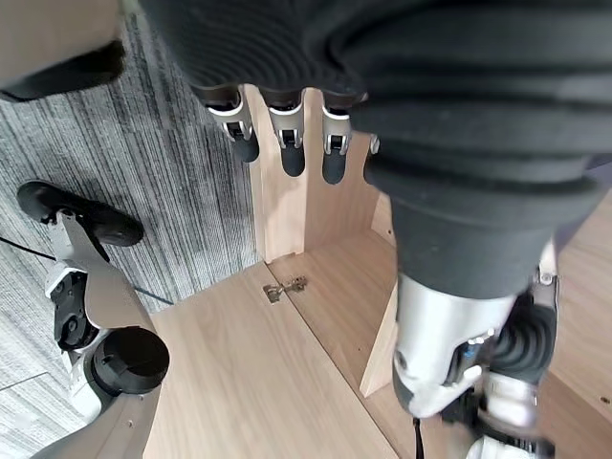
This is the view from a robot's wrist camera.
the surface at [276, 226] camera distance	71.0 centimeters
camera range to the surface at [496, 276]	6.1 centimeters
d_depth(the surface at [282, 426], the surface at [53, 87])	39.4 centimeters
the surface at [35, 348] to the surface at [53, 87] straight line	79.2 centimeters
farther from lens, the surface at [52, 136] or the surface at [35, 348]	The surface at [35, 348]
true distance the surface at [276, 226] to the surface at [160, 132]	29.7 centimeters
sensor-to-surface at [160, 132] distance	54.9 centimeters
